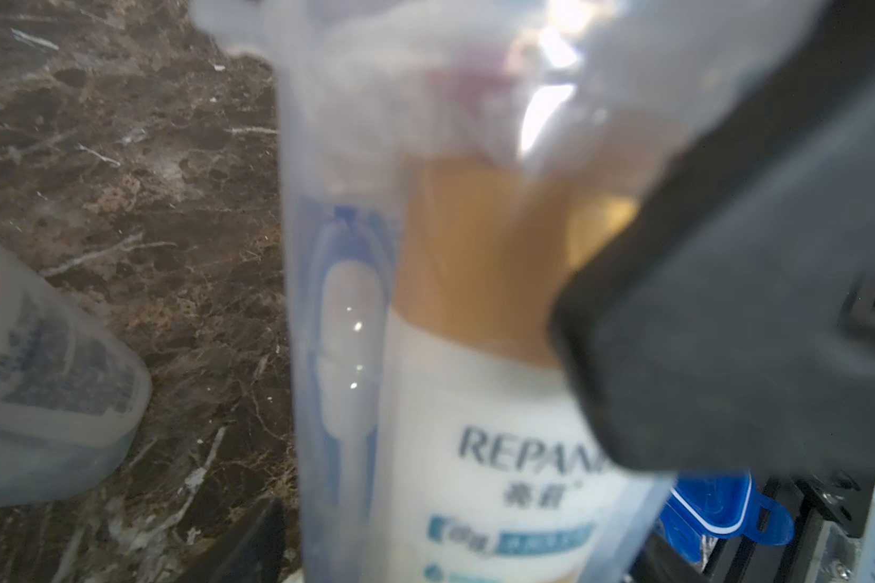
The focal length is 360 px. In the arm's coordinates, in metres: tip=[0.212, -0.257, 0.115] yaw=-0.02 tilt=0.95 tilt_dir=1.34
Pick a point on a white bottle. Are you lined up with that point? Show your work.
White bottle: pixel (41, 387)
Spot straight below the gripper: (379, 510)
Offset right in the picture ≈ -0.115 m
Offset up in the picture ≈ 0.034 m
Picture right, in the arm's axes = (cos(yaw), sin(yaw)) = (cos(-0.02), sin(-0.02)) = (1.000, -0.020)
Picture up, in the arm's axes = (-sin(yaw), cos(yaw)) = (0.020, 1.000)
Move = offset right × picture right + offset up × picture up = -0.115 × (1.000, -0.020) + 0.034 × (0.020, 1.000) = (-0.114, 0.036) m
Goal = tip + move = (0.212, -0.257) + (-0.114, 0.036) = (0.098, -0.221) m
Distance to move = √((-0.114)² + 0.036²) = 0.120 m
Lined up (within 0.02 m)? 0.120 ≥ 0.02, so no
